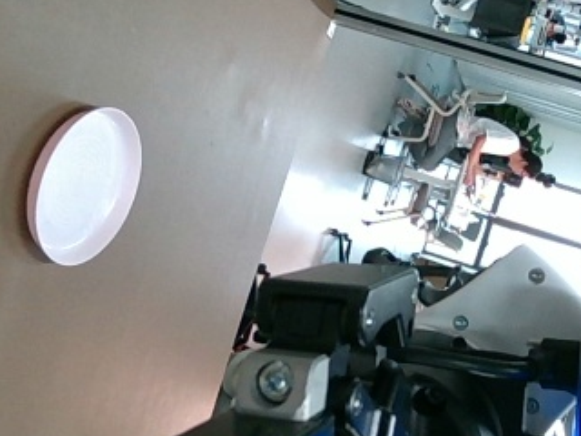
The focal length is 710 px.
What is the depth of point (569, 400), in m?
0.224
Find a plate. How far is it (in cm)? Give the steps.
Pixel: (88, 173)
Edge pixels: (57, 262), (109, 108)
Apparent size = √((109 − 57)² + (262 − 108)²) = 163 px
Real size ≈ 18.3 cm
Depth = focal length × real size ÷ apparent size = 710 × 18.3 ÷ 163 = 79.7 cm
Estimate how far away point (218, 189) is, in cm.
119.5
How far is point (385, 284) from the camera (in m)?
0.173
